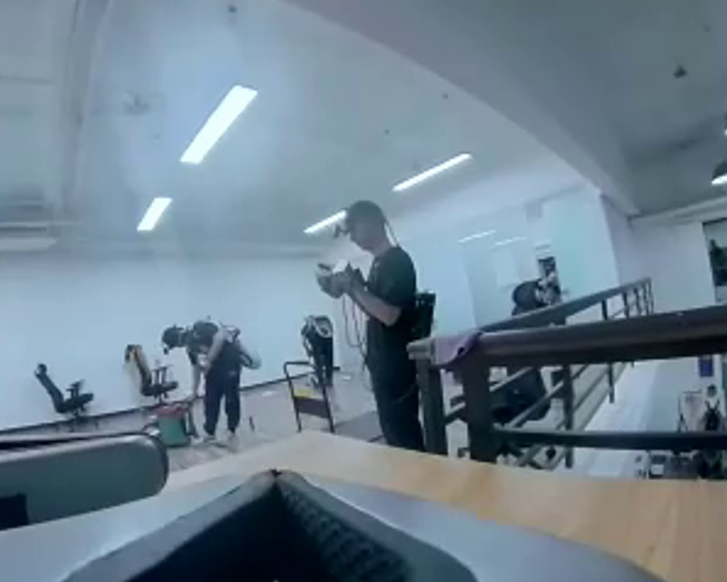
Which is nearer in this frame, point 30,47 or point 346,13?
point 346,13

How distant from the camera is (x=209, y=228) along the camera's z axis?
19.071 feet

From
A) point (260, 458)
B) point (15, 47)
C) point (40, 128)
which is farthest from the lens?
point (40, 128)

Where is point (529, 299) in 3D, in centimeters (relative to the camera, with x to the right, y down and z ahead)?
(102.6, 5.0, 225.4)

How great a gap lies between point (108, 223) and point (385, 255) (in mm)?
4997

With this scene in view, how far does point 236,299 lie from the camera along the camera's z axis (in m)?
6.016

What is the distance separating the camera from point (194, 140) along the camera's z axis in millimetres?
2765

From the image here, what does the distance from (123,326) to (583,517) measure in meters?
5.915

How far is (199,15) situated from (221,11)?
175 millimetres

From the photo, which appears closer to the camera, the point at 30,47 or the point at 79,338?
the point at 30,47

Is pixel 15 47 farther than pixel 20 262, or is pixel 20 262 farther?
pixel 20 262

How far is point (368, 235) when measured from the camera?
6.730 ft

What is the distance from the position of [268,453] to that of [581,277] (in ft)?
15.466

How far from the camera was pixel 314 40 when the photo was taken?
2911mm

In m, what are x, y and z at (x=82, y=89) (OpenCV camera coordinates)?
(-2.285, -1.757, 2.302)

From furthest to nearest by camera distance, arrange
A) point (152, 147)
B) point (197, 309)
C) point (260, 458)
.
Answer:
point (197, 309), point (152, 147), point (260, 458)

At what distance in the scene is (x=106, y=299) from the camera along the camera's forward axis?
472.9 centimetres

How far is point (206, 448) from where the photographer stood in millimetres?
3418

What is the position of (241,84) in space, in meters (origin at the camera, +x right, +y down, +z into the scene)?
(-0.805, -1.463, 2.283)

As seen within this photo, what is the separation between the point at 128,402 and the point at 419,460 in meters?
5.540

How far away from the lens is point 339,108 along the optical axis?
4.003 meters

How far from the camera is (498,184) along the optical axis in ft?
17.605

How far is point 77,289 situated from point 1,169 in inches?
85.36
